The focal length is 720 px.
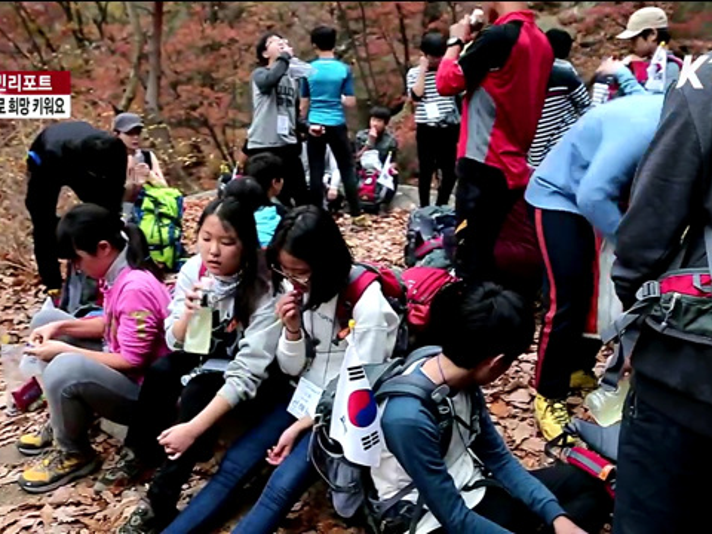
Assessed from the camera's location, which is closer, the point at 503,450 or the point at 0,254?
the point at 503,450

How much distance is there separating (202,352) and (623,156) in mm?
1983

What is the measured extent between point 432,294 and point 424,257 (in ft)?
5.04

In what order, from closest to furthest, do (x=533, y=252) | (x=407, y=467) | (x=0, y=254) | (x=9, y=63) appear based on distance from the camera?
(x=407, y=467), (x=533, y=252), (x=0, y=254), (x=9, y=63)

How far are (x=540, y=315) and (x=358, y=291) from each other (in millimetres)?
2178

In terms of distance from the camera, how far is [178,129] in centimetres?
1401

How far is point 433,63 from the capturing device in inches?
268

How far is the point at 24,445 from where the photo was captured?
13.4ft

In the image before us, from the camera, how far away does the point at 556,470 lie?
9.43 ft

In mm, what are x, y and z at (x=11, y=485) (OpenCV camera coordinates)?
(-1851, 1174, 3846)

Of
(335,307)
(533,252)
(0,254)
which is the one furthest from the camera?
(0,254)

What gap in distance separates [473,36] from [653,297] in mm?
2862

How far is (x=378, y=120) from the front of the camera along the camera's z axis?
28.9ft

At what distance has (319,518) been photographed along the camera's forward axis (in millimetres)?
3278

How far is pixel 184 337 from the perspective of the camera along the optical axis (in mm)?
3312

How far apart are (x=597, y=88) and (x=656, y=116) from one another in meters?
2.59

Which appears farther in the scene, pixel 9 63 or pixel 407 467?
pixel 9 63

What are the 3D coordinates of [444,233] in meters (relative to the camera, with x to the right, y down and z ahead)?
(0.65, -0.25, 5.26)

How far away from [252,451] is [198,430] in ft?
0.91

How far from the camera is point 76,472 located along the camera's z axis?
371cm

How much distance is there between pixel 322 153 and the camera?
7442 mm

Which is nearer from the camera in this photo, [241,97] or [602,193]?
[602,193]

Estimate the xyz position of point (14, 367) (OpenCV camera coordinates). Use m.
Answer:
(-1.99, 0.58, 4.16)
